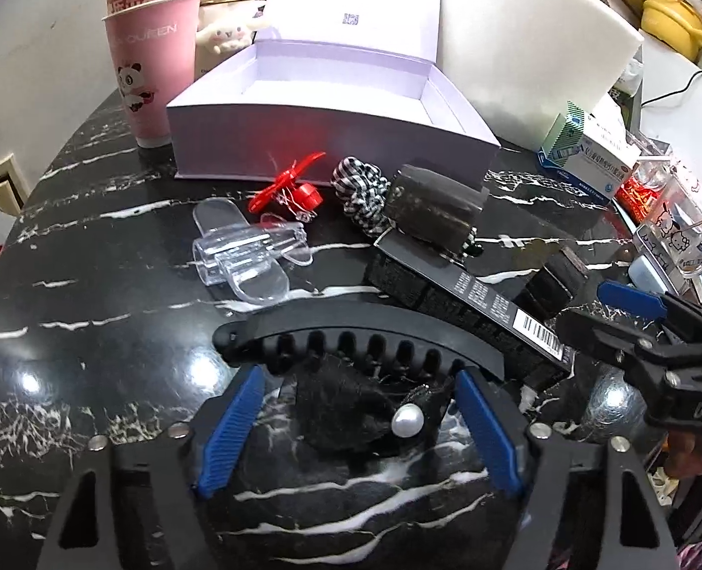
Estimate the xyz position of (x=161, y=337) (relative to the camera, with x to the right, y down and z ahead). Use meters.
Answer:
(-0.090, 0.024, 0.124)

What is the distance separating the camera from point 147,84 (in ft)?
0.517

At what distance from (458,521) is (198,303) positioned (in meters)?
0.157

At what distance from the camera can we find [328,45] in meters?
0.279

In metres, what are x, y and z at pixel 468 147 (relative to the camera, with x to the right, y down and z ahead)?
(0.076, -0.089, 0.173)

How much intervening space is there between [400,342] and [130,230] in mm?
174

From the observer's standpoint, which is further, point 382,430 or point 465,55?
point 465,55

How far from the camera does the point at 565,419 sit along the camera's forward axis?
5.03 inches

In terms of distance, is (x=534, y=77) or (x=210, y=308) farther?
(x=534, y=77)

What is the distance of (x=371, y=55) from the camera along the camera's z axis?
11.40 inches

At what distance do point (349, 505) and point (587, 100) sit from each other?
45.6cm

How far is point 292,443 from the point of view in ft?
0.357

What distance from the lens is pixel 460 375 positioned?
106mm

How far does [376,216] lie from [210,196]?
111mm

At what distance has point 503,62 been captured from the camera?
25.7cm

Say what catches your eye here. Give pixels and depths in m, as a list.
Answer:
- black bow hair clip (353, 348): 0.122 m

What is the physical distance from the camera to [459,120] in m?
0.231

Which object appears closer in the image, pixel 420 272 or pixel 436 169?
pixel 420 272
